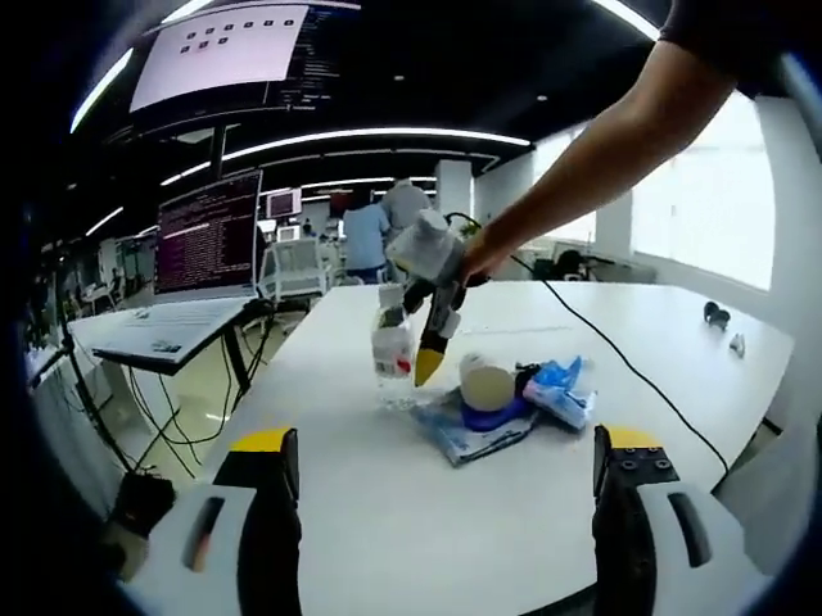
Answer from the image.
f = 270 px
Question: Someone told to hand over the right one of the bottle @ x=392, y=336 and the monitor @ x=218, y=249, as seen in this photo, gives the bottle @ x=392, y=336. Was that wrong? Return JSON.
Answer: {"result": "no"}

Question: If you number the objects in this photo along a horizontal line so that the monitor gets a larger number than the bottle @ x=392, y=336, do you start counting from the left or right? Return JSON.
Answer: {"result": "right"}

